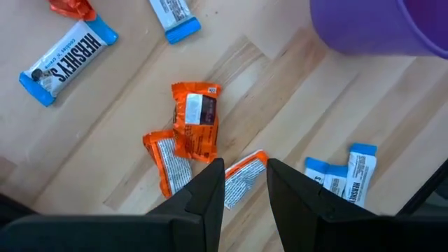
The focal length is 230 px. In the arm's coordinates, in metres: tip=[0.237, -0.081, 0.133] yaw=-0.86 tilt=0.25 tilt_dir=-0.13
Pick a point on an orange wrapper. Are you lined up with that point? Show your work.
Orange wrapper: pixel (194, 94)
Going straight down, the gripper lands at: (213, 125)
Offset right in the image ≈ -0.018 m
Offset up in the image ≈ 0.031 m
Image right, in the arm's axes = (cos(yaw), sin(yaw)) = (cos(-0.86), sin(-0.86)) = (0.652, -0.758)
Image up, in the arm's axes = (-sin(yaw), cos(yaw)) = (0.758, 0.652)
Move = offset right · image right + offset up · image up = -0.018 · (0.652, -0.758) + 0.031 · (0.758, 0.652) = (0.012, 0.034) m
Goal = tip + move = (0.237, -0.081) + (0.012, 0.034) = (0.249, -0.047) m
Distance to move = √(0.012² + 0.034²) = 0.036 m
Lined up (within 0.02 m)? 0.036 ≥ 0.02, so no
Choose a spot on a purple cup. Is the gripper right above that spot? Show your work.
Purple cup: pixel (374, 27)
Going straight down, the gripper lands at: (213, 125)
Offset right in the image ≈ 0.108 m
Offset up in the image ≈ 0.081 m
Image right, in the arm's axes = (cos(yaw), sin(yaw)) = (cos(-0.86), sin(-0.86)) = (0.652, -0.758)
Image up, in the arm's axes = (-sin(yaw), cos(yaw)) = (0.758, 0.652)
Move = offset right · image right + offset up · image up = 0.108 · (0.652, -0.758) + 0.081 · (0.758, 0.652) = (0.132, -0.029) m
Goal = tip + move = (0.237, -0.081) + (0.132, -0.029) = (0.369, -0.110) m
Distance to move = √(0.132² + (-0.029)²) = 0.135 m
Lined up (within 0.02 m)? 0.135 ≥ 0.02, so no
